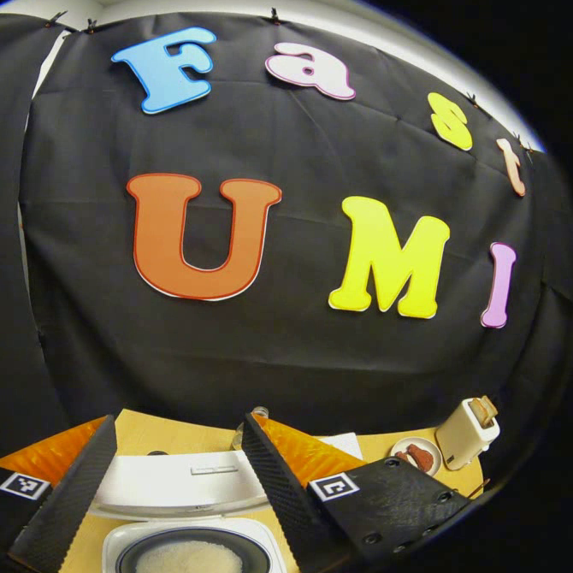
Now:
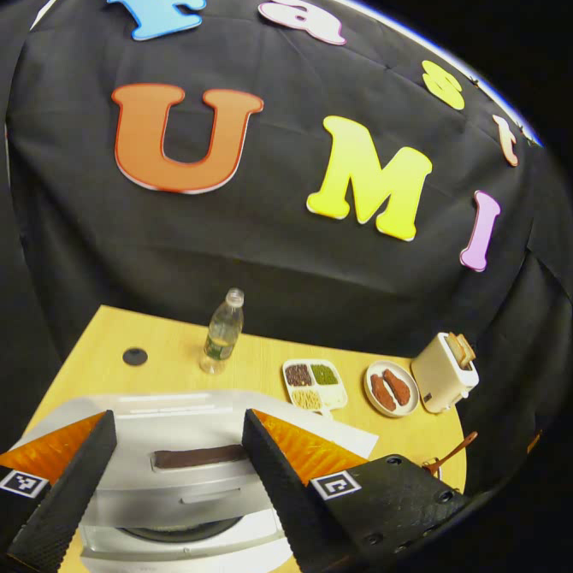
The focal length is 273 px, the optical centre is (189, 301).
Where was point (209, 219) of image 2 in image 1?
[231, 325]
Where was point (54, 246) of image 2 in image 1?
[74, 346]
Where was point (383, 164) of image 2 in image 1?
[402, 243]
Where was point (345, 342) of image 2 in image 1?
[371, 427]
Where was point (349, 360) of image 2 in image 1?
[374, 442]
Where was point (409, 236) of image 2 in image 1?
[430, 313]
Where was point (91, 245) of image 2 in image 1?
[112, 348]
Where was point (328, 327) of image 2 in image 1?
[354, 416]
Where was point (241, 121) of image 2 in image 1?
[260, 217]
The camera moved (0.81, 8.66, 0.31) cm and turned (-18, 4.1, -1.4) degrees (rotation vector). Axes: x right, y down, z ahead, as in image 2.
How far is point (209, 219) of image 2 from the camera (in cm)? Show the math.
Same point in image 1: (231, 325)
Lens distortion: too large to triangulate
Estimated depth ≈ 61.3 cm
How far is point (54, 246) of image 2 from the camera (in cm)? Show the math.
Same point in image 1: (74, 346)
Lens distortion: too large to triangulate
Estimated depth ≈ 67.2 cm
